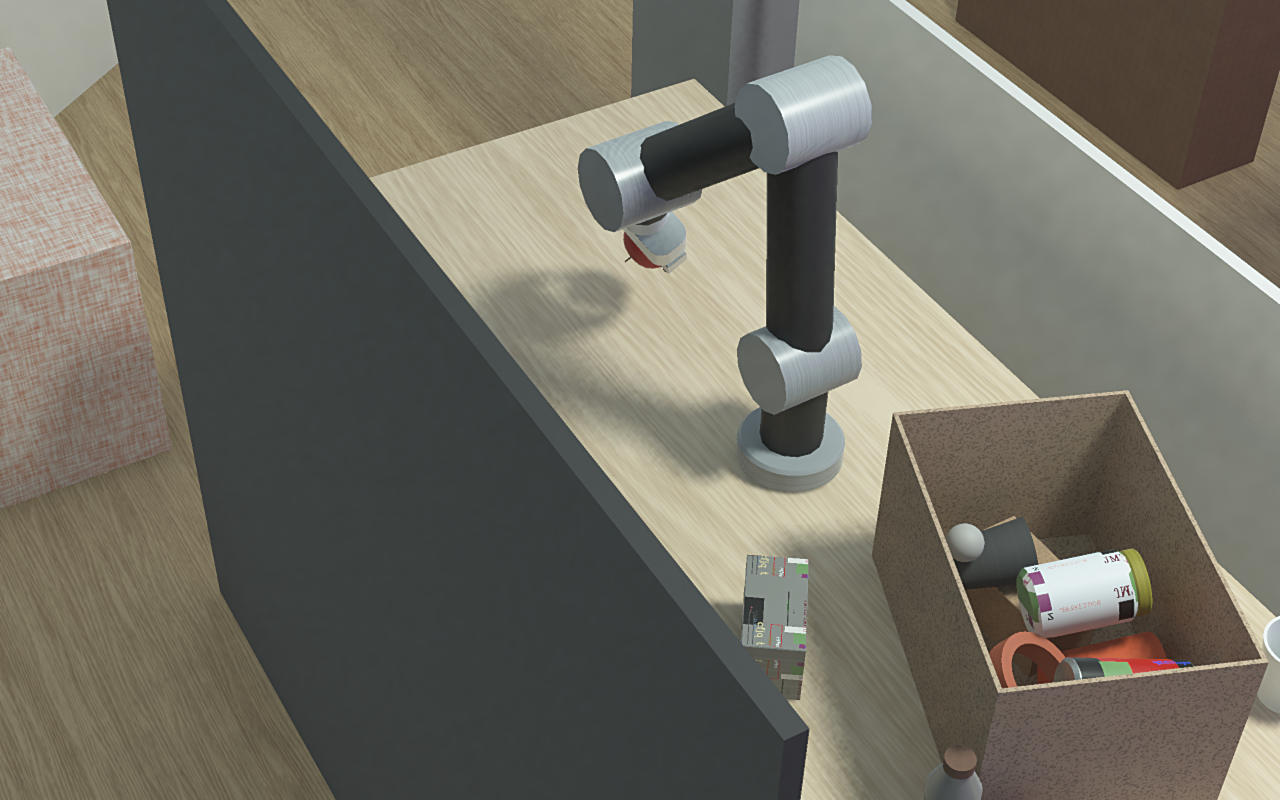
the jar at pixel column 1084, row 592 camera depth: 1.9 m
the box at pixel column 776, row 619 camera depth: 2.0 m
point column 138, row 61 or the ball at pixel column 965, row 542 nearer camera: The ball at pixel column 965, row 542
point column 1215, row 349 distance from lens: 2.3 m
depth of point column 1109, row 777: 1.8 m
true distance point column 1109, row 777 to the jar at pixel column 1084, row 592: 0.2 m
point column 997, row 515 z distance from camera: 2.1 m
